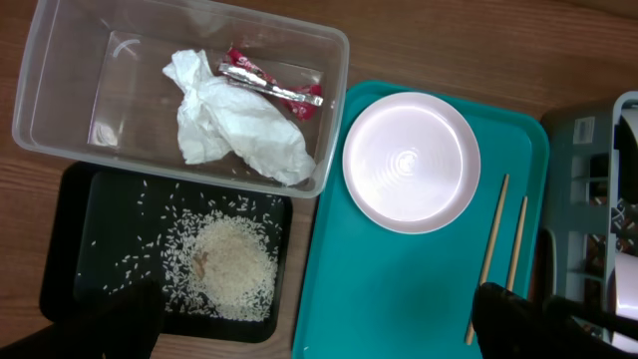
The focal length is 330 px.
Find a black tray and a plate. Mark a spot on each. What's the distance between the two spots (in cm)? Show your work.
Black tray: pixel (101, 188), depth ≈ 40.7 cm
Plate: pixel (411, 150), depth ≈ 44.4 cm
Offset across the image ≈ 40.6 cm
Depth offset = 44.4 - 40.7 = 3.7 cm
Total distance = √(offset across the image² + depth offset²) = √(40.6² + 3.7²) = 40.8 cm
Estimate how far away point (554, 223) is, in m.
0.431
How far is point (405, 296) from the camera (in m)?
0.439
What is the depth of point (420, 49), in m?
0.458
